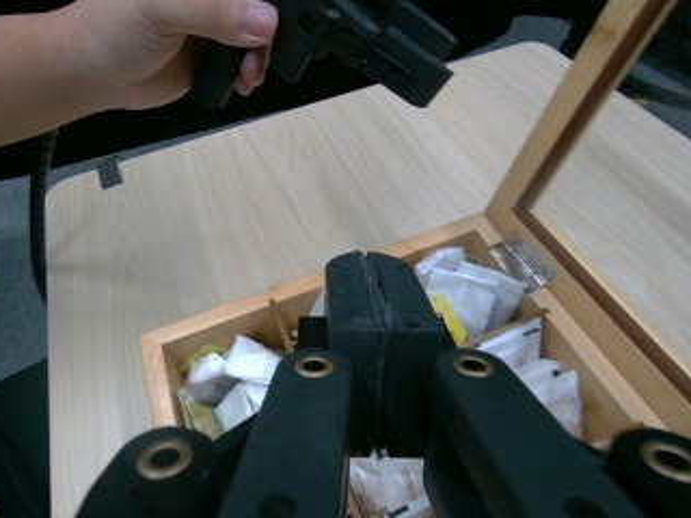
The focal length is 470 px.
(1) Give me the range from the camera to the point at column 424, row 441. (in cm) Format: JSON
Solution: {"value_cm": 8.2}
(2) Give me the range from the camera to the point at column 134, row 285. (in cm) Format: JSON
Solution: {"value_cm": 38.1}
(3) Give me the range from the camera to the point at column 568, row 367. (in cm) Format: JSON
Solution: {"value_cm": 25.7}
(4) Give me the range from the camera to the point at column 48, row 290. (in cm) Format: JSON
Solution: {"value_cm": 38.2}
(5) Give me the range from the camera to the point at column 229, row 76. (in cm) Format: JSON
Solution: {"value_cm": 27.2}
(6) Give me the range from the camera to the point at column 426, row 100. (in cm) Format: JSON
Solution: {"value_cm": 23.7}
